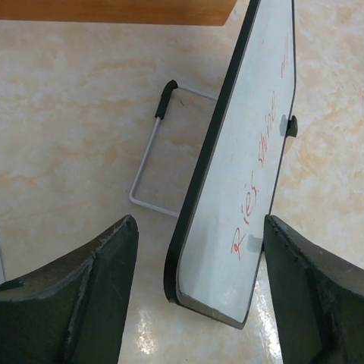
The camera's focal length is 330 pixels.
If I wanted my jaws lined up with the whiteboard @ <244, 174>, how far would I slide sideways? (Unit: centimeters) No need to be exact. Spell it out.
Answer: right: three centimetres
Along the approach axis, how far is the whiteboard @ <244, 174> ahead of the jaws? (Unit: centimeters) No need to be exact. Spell it out.
Answer: six centimetres
